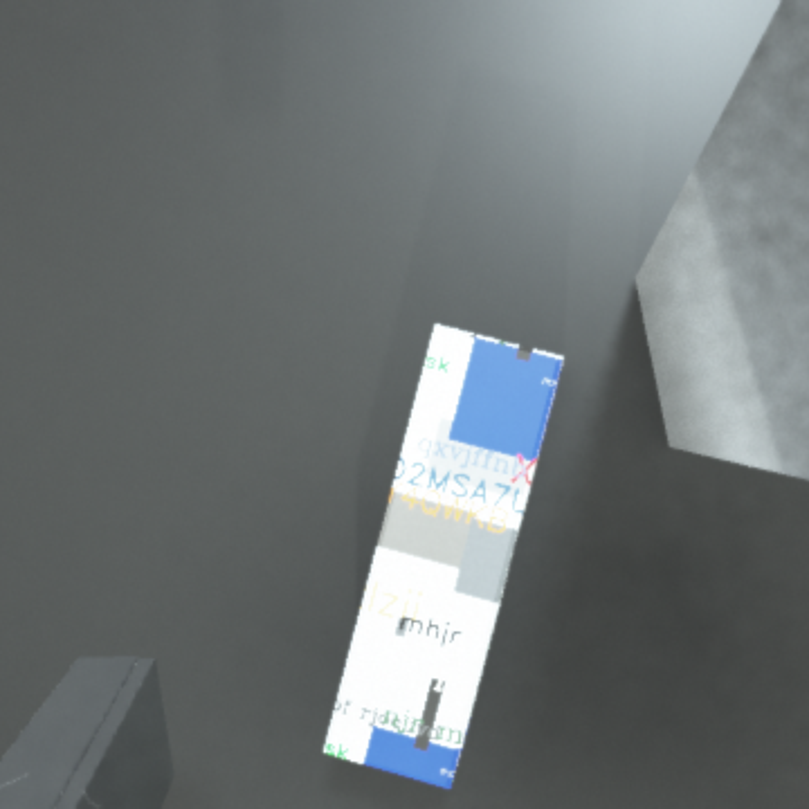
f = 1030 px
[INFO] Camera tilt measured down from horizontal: 81 degrees
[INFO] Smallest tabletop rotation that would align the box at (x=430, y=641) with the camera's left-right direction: 75 degrees
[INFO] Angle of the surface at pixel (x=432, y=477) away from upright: 90 degrees
